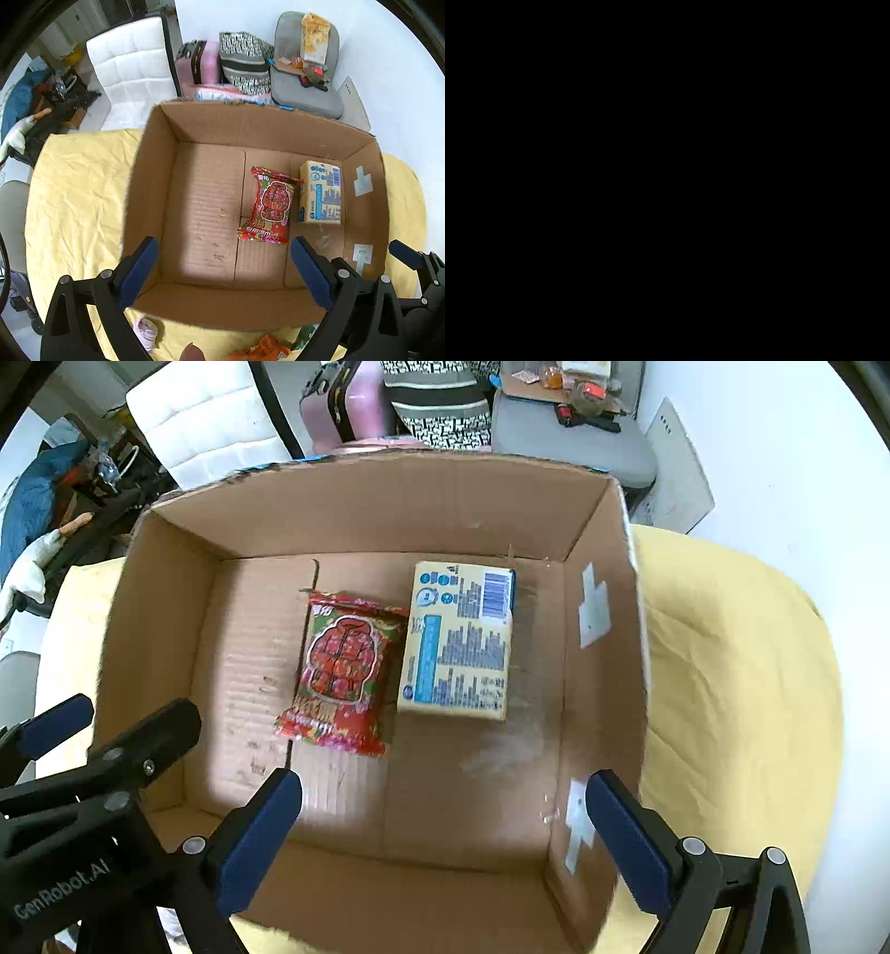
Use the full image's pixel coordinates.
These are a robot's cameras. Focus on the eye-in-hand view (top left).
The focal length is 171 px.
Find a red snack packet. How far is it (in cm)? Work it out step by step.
Pixel: (271, 205)
Endpoints: (262, 241), (274, 171)
Apparent size = √((274 − 262)² + (241 − 171)²) = 71 px
Physical size ≈ 10.4 cm
Distance from the camera = focal length × physical size / apparent size = 171 × 10.4 / 71 = 25.0 cm
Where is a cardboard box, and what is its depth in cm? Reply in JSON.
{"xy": [155, 166], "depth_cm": 21.5}
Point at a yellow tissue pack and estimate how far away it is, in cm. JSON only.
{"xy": [322, 193], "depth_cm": 21.8}
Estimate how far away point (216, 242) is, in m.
0.252
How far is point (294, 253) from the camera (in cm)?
9.9
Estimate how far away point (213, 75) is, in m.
0.766
